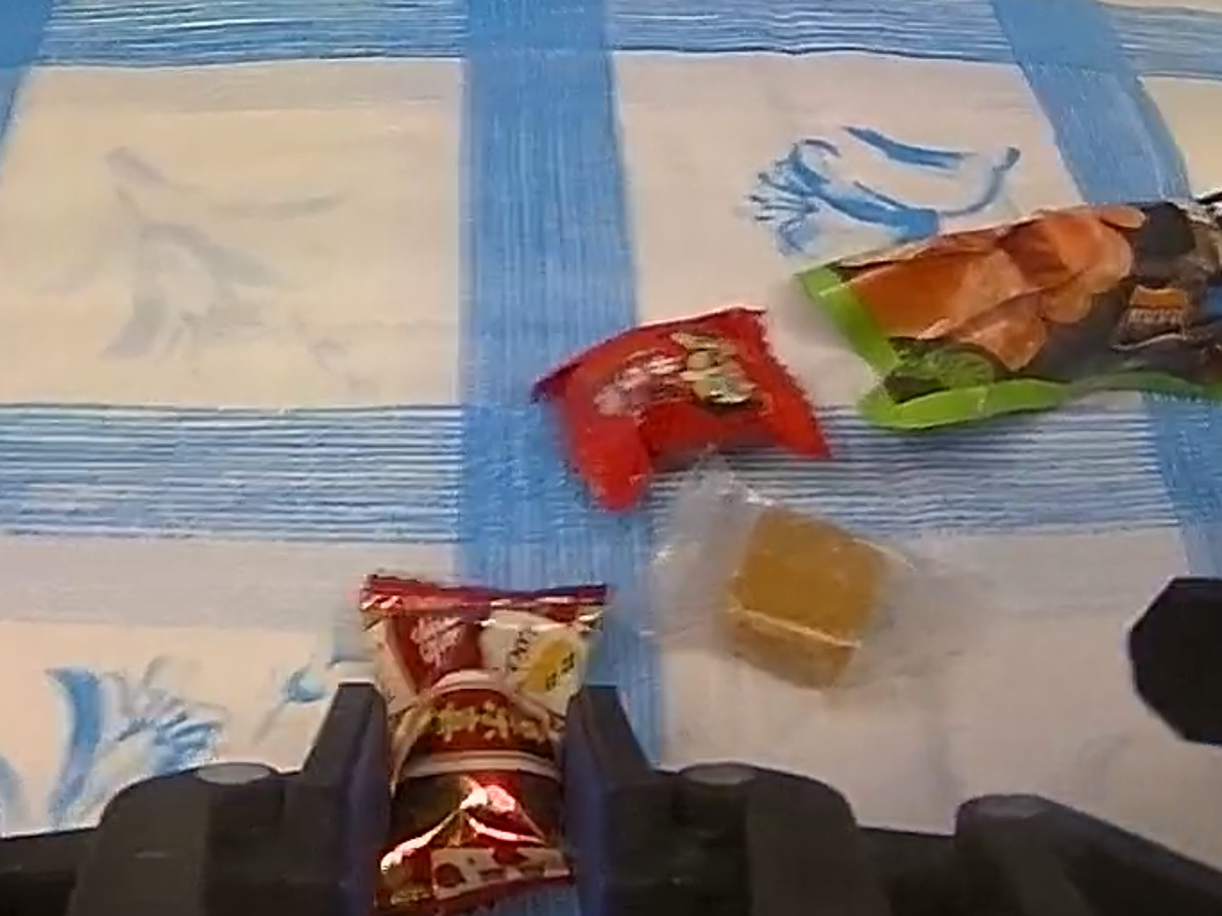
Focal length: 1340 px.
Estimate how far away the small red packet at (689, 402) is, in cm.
20.6
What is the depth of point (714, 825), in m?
0.106
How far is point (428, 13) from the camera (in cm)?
26.6
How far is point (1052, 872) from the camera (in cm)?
8.4
